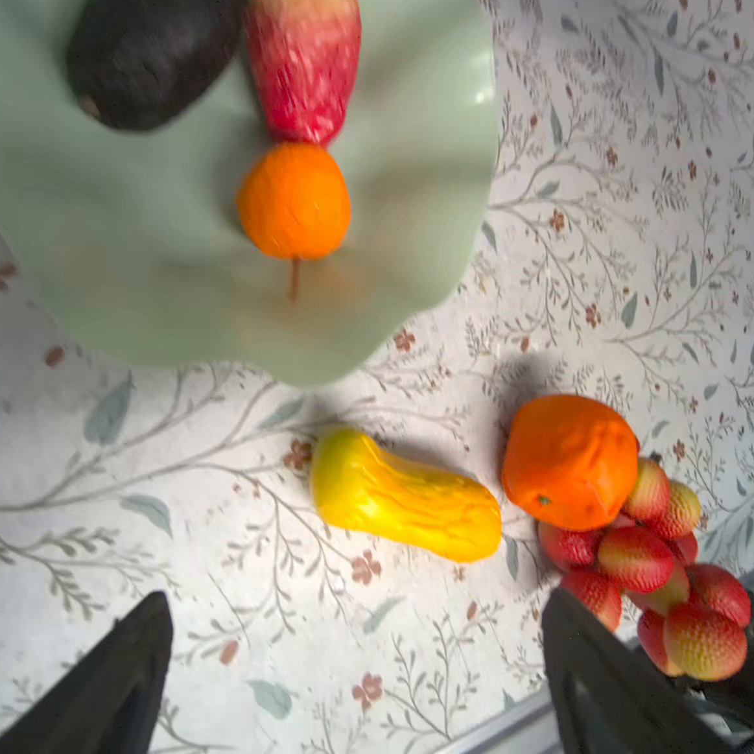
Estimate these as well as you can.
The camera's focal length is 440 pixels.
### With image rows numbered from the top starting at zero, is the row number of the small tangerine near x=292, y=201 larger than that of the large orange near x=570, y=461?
no

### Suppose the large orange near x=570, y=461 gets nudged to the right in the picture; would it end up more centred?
no

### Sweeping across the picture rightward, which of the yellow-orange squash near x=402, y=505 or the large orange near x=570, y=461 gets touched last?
the large orange

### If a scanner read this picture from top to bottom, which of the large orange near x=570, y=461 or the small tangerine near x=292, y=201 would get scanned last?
the large orange

